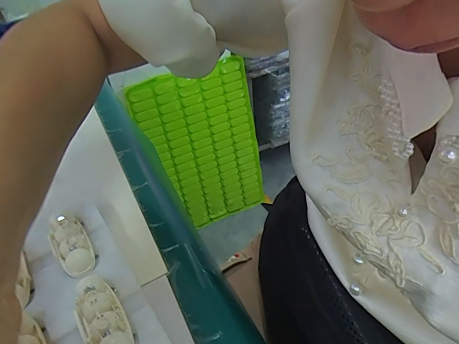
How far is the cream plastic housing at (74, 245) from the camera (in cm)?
26.0
